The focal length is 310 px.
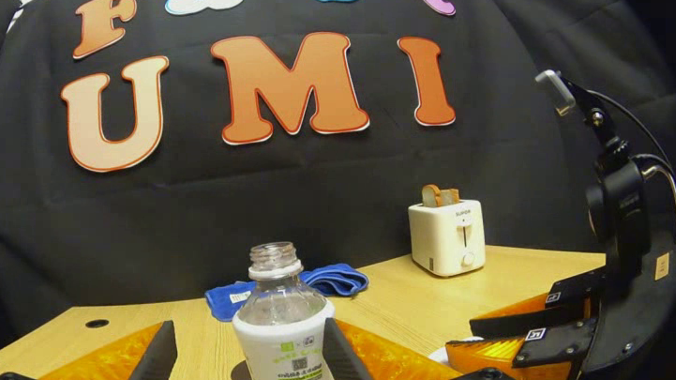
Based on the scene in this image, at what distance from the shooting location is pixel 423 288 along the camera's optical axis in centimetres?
54.8

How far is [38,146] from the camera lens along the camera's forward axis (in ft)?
1.516

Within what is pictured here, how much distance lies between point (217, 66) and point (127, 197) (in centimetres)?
40.9

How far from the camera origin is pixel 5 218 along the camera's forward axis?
40.2 centimetres

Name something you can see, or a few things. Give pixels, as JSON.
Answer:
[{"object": "uncapped water bottle", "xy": [288, 360]}]

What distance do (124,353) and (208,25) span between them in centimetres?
82.6

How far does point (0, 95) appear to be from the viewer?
0.417 meters

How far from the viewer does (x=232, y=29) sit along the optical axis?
0.640 m

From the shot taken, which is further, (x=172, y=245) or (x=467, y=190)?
(x=467, y=190)

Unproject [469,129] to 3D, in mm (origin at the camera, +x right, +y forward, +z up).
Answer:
(400, 813, 196)

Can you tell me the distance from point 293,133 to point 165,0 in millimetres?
645

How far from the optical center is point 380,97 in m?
0.719

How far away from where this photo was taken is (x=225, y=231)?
61.0 centimetres

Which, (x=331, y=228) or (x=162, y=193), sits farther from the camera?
(x=331, y=228)

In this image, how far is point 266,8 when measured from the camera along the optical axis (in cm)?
67.9

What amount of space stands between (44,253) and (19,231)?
0.108 m

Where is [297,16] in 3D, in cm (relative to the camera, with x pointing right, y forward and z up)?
(-7.0, 69.2, 53.6)

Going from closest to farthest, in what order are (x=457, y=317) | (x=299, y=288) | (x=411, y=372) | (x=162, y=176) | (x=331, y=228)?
(x=411, y=372), (x=299, y=288), (x=457, y=317), (x=162, y=176), (x=331, y=228)
